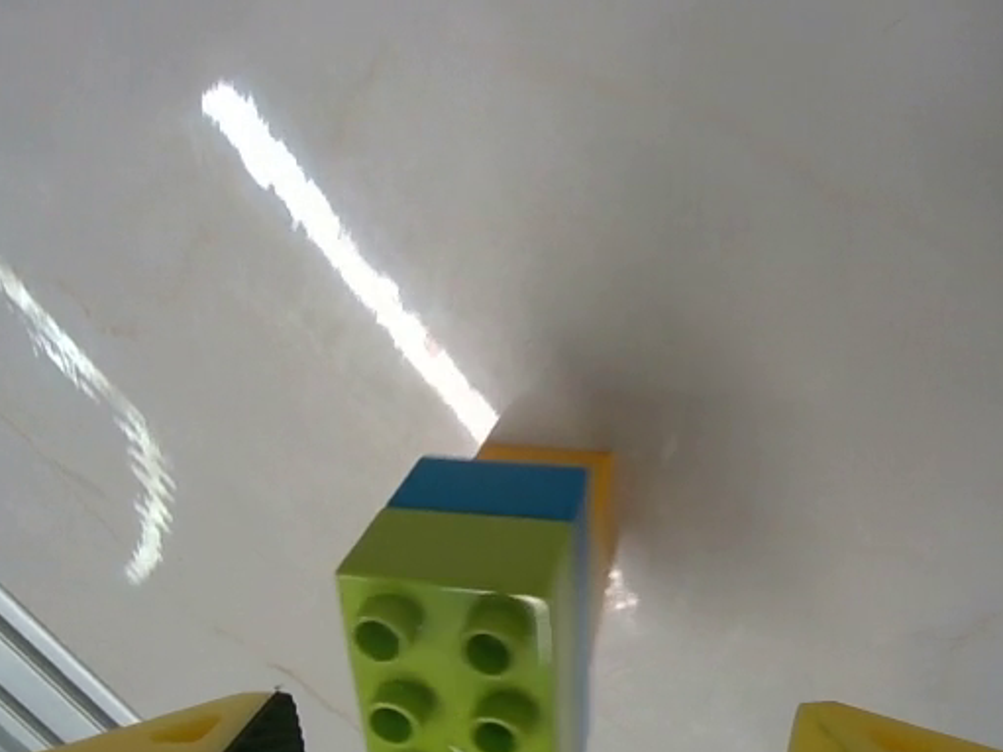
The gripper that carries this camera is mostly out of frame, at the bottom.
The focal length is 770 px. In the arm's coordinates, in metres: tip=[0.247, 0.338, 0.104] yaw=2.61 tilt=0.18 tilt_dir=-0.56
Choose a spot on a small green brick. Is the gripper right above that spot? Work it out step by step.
Small green brick: at (460, 607)
Spot straight below the gripper: (562, 633)
Error right in the image: about -0.015 m
Error up in the image: about 0.003 m
Image right, in the arm's axes = (cos(yaw), sin(yaw)) = (cos(2.61), sin(2.61)) = (-0.862, 0.507)
Image up, in the arm's axes = (-sin(yaw), cos(yaw)) = (-0.507, -0.862)
Move = error right * image right + error up * image up = -0.015 * (-0.862, 0.507) + 0.003 * (-0.507, -0.862) = (0.011, -0.010) m
Goal = tip + move = (0.247, 0.338) + (0.011, -0.010) = (0.258, 0.328) m
Length of the move = sqrt(0.011^2 + (-0.010)^2) = 0.015 m
Lined up (within 0.02 m)? 0.015 < 0.02, so yes
